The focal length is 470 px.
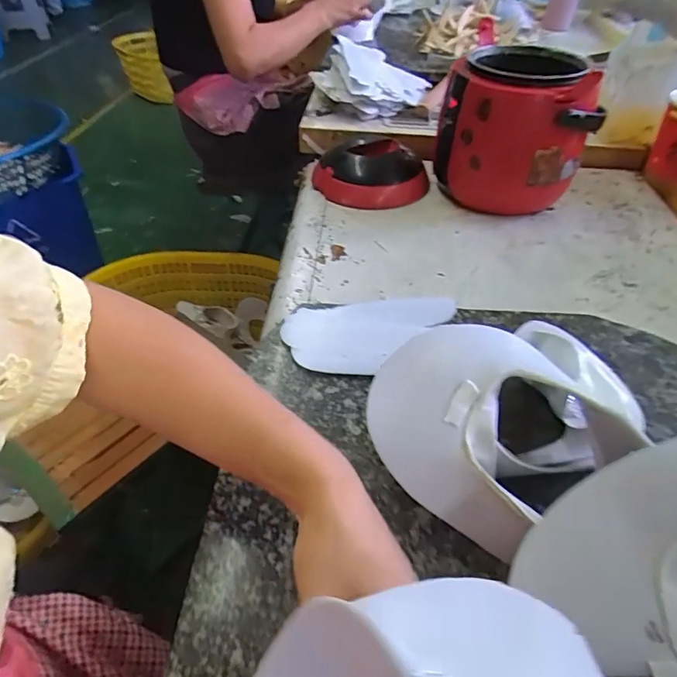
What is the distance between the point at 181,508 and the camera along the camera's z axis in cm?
107.6

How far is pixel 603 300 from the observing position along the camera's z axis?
1.611 feet

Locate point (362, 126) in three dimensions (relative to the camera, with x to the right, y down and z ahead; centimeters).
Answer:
(3.8, -33.1, 73.2)

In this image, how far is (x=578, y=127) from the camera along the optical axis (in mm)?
533

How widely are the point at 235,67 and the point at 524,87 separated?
2.133 ft

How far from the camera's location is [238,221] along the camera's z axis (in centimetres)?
189.3

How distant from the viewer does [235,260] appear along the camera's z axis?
1243 millimetres

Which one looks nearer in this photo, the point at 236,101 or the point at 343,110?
the point at 343,110

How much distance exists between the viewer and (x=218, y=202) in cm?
194.6

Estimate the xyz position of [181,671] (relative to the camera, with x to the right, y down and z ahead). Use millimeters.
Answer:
(-84, 179, 252)

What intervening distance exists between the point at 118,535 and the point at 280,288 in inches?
32.79

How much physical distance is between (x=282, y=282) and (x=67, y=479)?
0.40 m

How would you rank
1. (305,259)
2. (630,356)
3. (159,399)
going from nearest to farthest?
(159,399), (630,356), (305,259)

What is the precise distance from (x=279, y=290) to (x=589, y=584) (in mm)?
384

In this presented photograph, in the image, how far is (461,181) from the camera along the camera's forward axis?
0.60 meters

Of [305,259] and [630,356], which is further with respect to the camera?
[305,259]

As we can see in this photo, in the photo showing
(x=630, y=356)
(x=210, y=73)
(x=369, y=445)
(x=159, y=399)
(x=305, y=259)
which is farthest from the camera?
(x=210, y=73)

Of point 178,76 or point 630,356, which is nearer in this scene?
point 630,356

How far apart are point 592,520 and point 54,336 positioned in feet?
0.92

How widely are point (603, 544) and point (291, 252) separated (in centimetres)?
42.5

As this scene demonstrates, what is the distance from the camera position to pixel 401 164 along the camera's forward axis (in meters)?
0.63

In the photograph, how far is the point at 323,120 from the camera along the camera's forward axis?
0.76 m

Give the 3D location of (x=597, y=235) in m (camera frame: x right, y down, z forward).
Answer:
(0.321, -0.127, 0.581)
